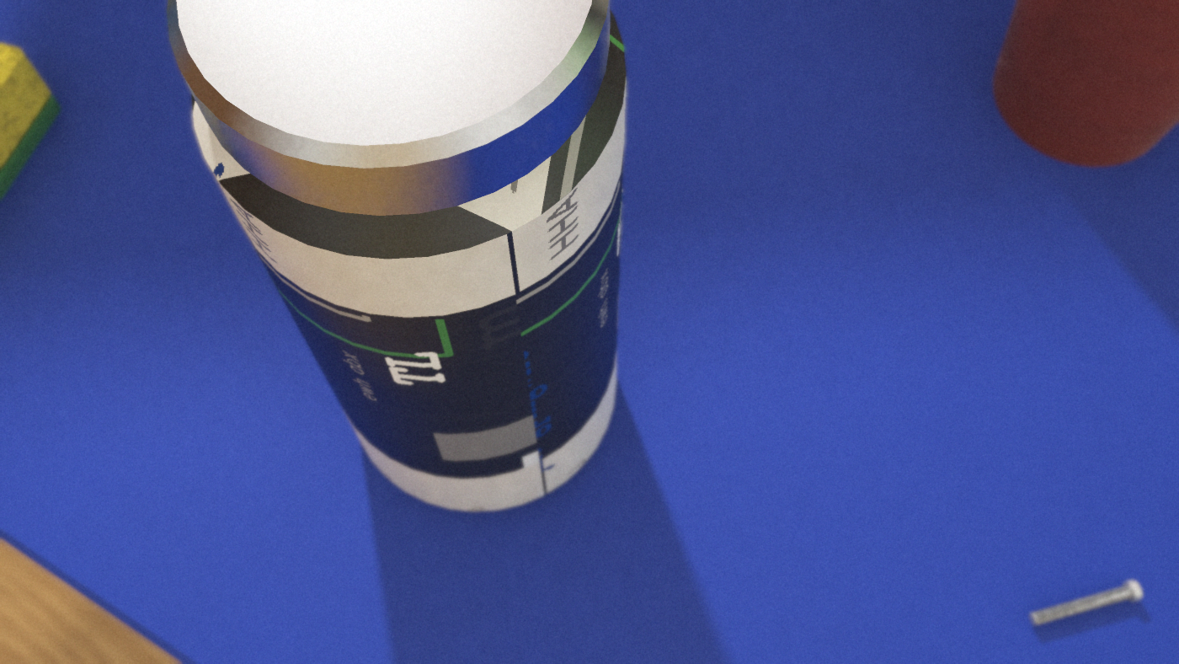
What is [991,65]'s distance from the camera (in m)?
0.322

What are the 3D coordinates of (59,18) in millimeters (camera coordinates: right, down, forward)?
(-159, -94, 332)

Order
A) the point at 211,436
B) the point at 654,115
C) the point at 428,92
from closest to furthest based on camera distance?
the point at 428,92 < the point at 211,436 < the point at 654,115

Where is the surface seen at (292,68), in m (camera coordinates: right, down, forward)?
(-0.038, -0.034, 0.142)

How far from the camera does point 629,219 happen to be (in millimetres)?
300

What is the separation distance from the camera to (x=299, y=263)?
0.529ft

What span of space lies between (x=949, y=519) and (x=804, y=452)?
3.7cm

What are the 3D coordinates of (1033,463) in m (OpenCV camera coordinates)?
(0.107, 0.032, 0.268)

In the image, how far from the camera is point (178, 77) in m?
0.322

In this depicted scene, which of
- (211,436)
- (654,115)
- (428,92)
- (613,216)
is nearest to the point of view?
(428,92)

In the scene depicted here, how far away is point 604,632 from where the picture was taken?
0.825 feet

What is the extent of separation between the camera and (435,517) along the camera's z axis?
0.264 m

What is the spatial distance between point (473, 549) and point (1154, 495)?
16.3cm

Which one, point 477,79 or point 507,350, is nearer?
point 477,79

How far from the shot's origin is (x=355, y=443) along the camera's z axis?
10.71 inches

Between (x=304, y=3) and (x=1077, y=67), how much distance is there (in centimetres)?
20.4

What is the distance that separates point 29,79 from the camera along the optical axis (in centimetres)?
30.0

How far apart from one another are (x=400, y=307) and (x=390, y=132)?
0.035 meters

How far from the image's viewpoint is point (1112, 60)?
0.867 feet

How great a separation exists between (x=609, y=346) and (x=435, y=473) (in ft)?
0.152

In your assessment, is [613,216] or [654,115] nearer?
[613,216]

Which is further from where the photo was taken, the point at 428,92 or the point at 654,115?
the point at 654,115
